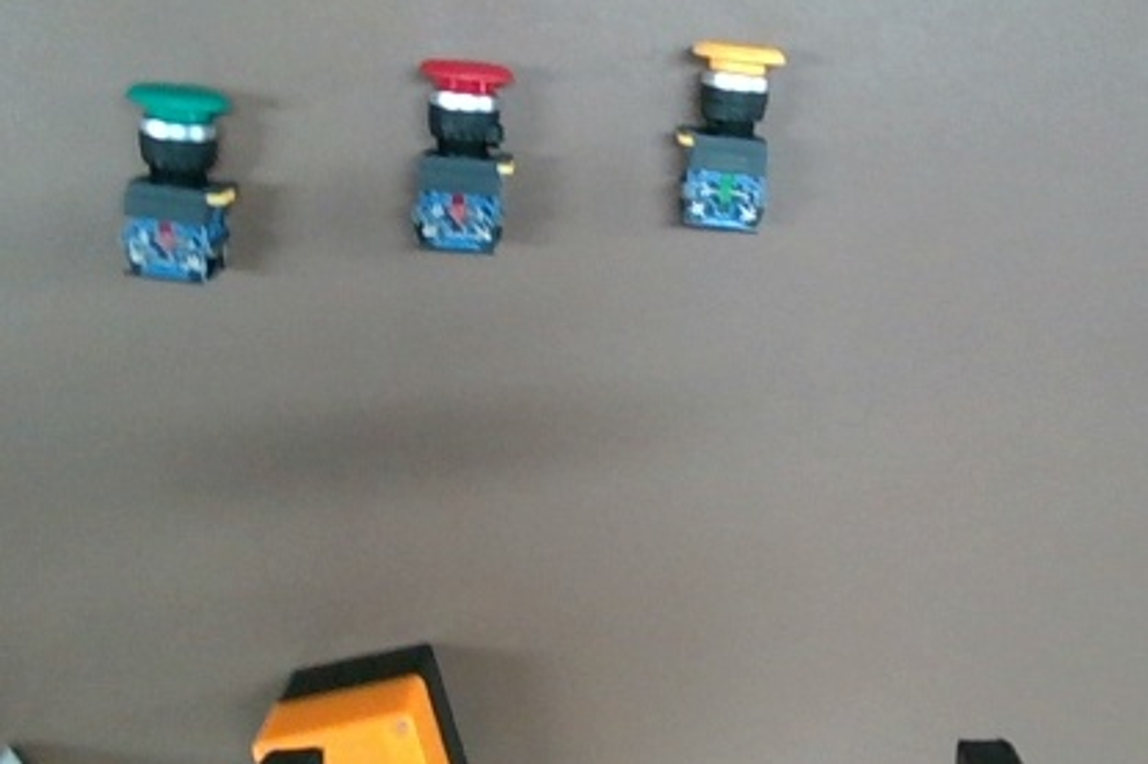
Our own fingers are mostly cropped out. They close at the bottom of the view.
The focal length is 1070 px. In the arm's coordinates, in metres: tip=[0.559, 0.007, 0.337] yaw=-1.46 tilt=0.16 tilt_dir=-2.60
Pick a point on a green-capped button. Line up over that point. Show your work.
Green-capped button: pixel (189, 106)
Where the gripper would land: (632, 315)
Error right in the picture: about -0.173 m
Error up in the picture: about 0.097 m
Picture right, in the arm's axes = (cos(yaw), sin(yaw)) = (cos(-1.46), sin(-1.46)) = (0.111, -0.994)
Picture up, in the arm's axes = (-sin(yaw), cos(yaw)) = (0.994, 0.111)
Move = error right * picture right + error up * picture up = -0.173 * (0.111, -0.994) + 0.097 * (0.994, 0.111) = (0.077, 0.183) m
New position = tip + move = (0.559, 0.007) + (0.077, 0.183) = (0.636, 0.190) m
Length of the move = sqrt(0.077^2 + 0.183^2) = 0.199 m
Lined up before moving (within 0.02 m)? 0.199 >= 0.02, so no
